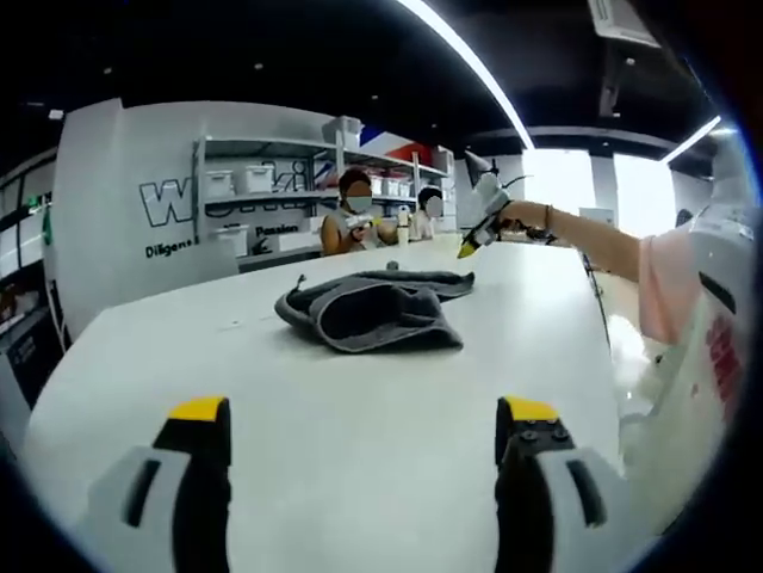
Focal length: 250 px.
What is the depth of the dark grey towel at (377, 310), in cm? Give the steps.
True span ~ 25.1 cm
Opposite edges: (281, 317), (439, 307)
Span in pixels = sqrt((439 - 281)**2 + (317 - 307)**2) = 158 px
Depth = focal length * true span / span in pixels = 250 * 25.1 / 158 = 39.7 cm
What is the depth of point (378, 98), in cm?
335.4
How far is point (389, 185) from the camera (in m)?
3.396
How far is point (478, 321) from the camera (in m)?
0.410
